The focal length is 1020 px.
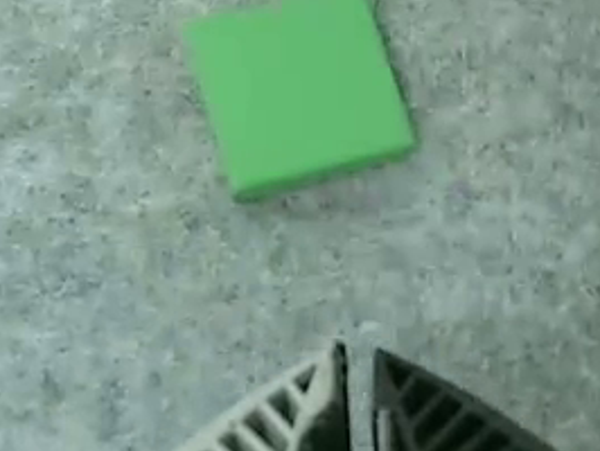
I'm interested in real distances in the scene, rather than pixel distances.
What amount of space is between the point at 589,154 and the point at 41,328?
106 mm

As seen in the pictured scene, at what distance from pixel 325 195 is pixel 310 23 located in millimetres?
32

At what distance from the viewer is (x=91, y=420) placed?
7.17 inches

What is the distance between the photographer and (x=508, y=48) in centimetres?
20.2

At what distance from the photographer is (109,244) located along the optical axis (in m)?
0.192

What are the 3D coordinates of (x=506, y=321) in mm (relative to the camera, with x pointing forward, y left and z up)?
(186, -38, -18)

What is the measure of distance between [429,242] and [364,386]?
30 millimetres

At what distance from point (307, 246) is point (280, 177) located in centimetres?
1.4

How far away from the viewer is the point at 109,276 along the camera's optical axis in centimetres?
19.0

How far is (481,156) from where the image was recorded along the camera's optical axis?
0.196 meters

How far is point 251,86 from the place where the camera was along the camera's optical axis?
0.628ft

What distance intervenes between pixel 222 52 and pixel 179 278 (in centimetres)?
4.2

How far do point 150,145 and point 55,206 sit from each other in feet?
0.066

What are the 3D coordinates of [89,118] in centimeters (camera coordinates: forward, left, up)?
(19.9, 3.9, 2.0)

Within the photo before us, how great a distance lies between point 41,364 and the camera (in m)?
0.185

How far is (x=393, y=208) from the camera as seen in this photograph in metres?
0.193

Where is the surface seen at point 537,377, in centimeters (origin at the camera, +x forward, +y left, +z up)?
(18.3, -4.3, -2.8)

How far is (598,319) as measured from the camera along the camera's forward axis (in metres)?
0.186
